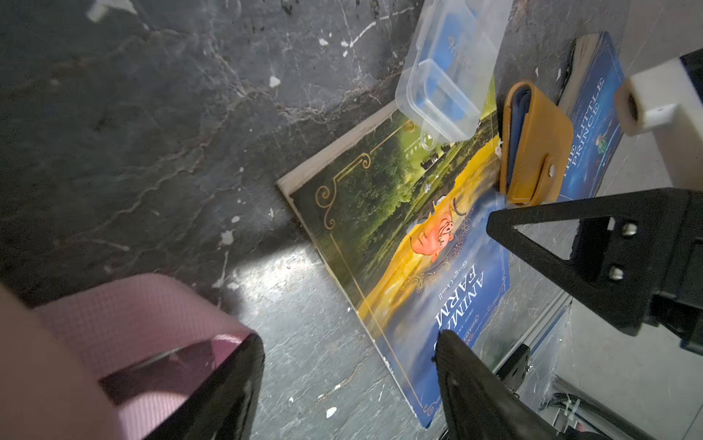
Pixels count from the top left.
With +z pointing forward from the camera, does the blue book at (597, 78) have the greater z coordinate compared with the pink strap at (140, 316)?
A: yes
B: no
A
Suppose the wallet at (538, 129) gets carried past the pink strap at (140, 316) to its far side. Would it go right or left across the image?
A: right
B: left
B
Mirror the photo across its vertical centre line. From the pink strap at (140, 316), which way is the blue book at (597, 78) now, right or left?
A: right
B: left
B
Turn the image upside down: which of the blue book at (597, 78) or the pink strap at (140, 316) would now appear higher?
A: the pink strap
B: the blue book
A
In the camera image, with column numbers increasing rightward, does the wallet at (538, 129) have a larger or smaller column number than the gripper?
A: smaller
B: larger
B
